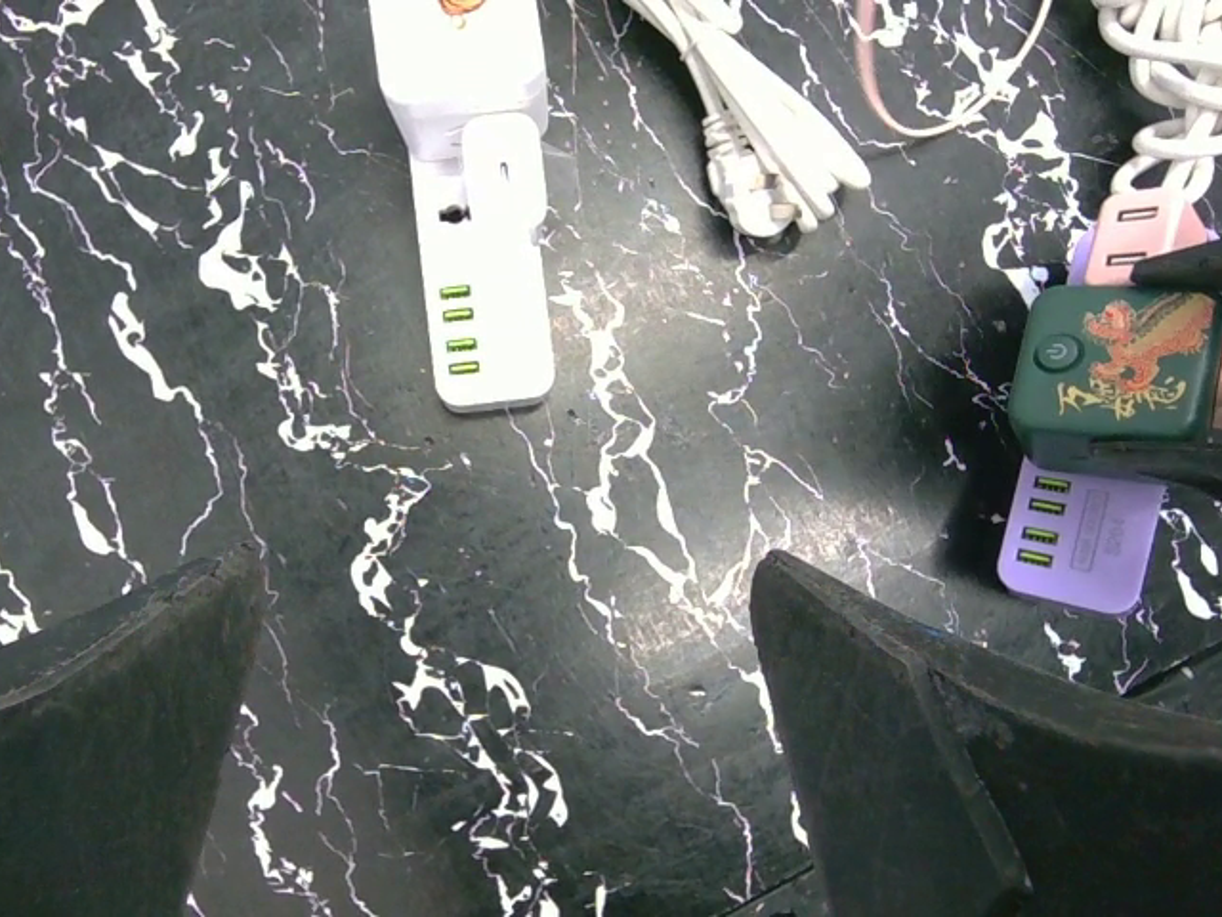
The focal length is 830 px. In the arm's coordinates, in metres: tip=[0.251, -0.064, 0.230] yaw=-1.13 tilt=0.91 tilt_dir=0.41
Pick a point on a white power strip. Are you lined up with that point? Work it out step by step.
White power strip: at (457, 58)
Going straight down, the gripper lands at: (493, 522)
Error right in the picture ≈ -0.013 m
Error up in the picture ≈ 0.159 m
Picture right, in the arm's axes = (cos(yaw), sin(yaw)) = (cos(-1.13), sin(-1.13)) = (0.427, -0.904)
Picture up, in the arm's axes = (-sin(yaw), cos(yaw)) = (0.904, 0.427)
Move = error right × picture right + error up × picture up = -0.013 × (0.427, -0.904) + 0.159 × (0.904, 0.427) = (0.138, 0.080) m
Goal = tip + move = (0.251, -0.064) + (0.138, 0.080) = (0.389, 0.016) m
Length of the move = √(0.138² + 0.080²) = 0.160 m
Lined up (within 0.02 m)? 0.160 ≥ 0.02, so no
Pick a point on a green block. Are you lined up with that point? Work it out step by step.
Green block: at (1119, 342)
Going straight down, the gripper lands at: (493, 522)
Error right in the picture ≈ 0.213 m
Error up in the picture ≈ 0.063 m
Picture right, in the arm's axes = (cos(yaw), sin(yaw)) = (cos(-1.13), sin(-1.13)) = (0.427, -0.904)
Picture up, in the arm's axes = (-sin(yaw), cos(yaw)) = (0.904, 0.427)
Move = error right × picture right + error up × picture up = 0.213 × (0.427, -0.904) + 0.063 × (0.904, 0.427) = (0.148, -0.166) m
Goal = tip + move = (0.251, -0.064) + (0.148, -0.166) = (0.399, -0.230) m
Length of the move = √(0.148² + (-0.166)²) = 0.222 m
Lined up (within 0.02 m)? 0.222 ≥ 0.02, so no
